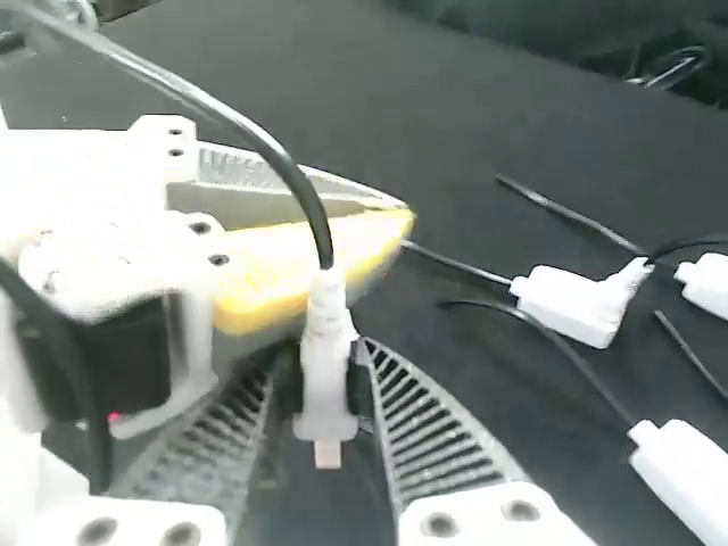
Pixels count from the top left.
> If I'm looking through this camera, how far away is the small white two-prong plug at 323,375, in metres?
0.119 metres
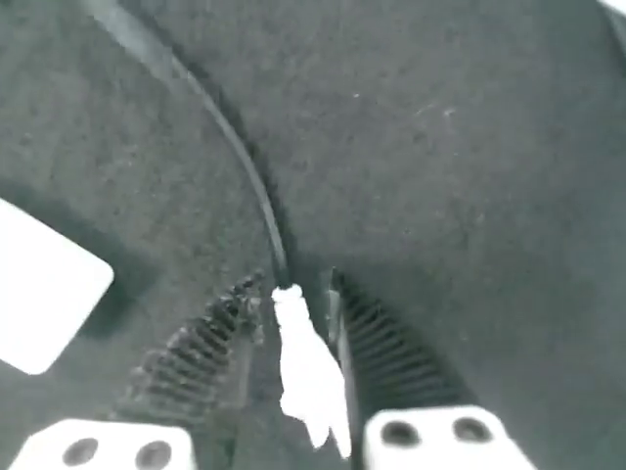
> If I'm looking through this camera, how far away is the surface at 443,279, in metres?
0.141 metres
